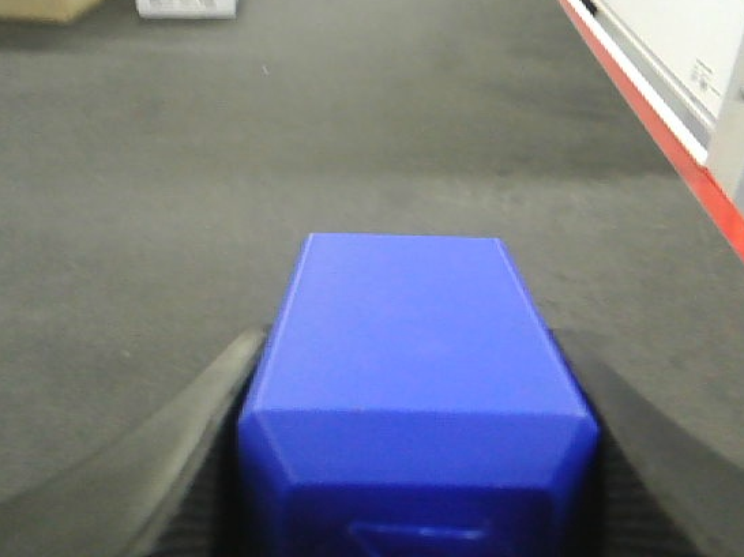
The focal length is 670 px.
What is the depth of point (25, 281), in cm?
49.5
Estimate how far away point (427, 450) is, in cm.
8.7
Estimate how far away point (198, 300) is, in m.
0.49
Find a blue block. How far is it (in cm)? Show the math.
Position in the image: (417, 421)
Edges: (248, 395), (581, 395)
Apparent size = 581 - 248 = 333 px
True size ≈ 4.6 cm
Distance from the camera = focal length · true size / apparent size = 670 · 4.6 / 333 = 9.3 cm
